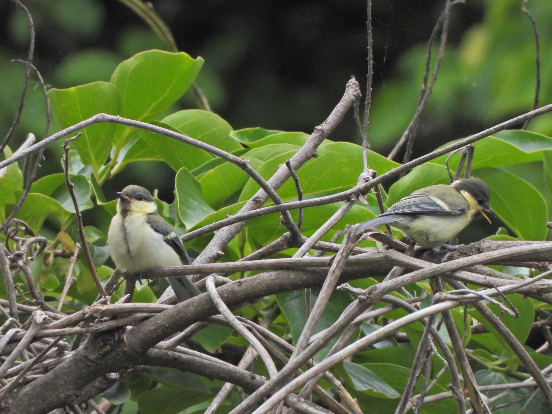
depth from camera for the large glossy leaf at [322, 171]
Tell me briefly.
The distance from the camera to the large glossy leaf at [322, 171] is 81.9cm.
depth from camera for the dried stem at [69, 276]
Tell me briefly.
The distance from the camera to the dried stem at [69, 276] is 76.0cm.
depth from camera for the great tit at [435, 212]
Tell me briefly.
The distance from the camera to the great tit at [435, 212] is 94.7cm.
depth from camera for the thin twig at [79, 216]
Tell me briefly.
The distance from the camera to the thin twig at [79, 216] is 69.6cm.
depth from camera for the spot at pixel [417, 232]
Tell me briefly.
The distance from the camera to the spot at pixel [417, 232] is 90.0cm.
depth from camera for the spot at pixel [295, 277]
Tell me briefly.
The distance from the camera to the spot at pixel [295, 277] is 66.9cm.
Please tell me the depth of the spot at pixel [131, 242] as seen from the camera. Tell me briefly.
The range from the camera to the spot at pixel [131, 242] is 80.0cm.
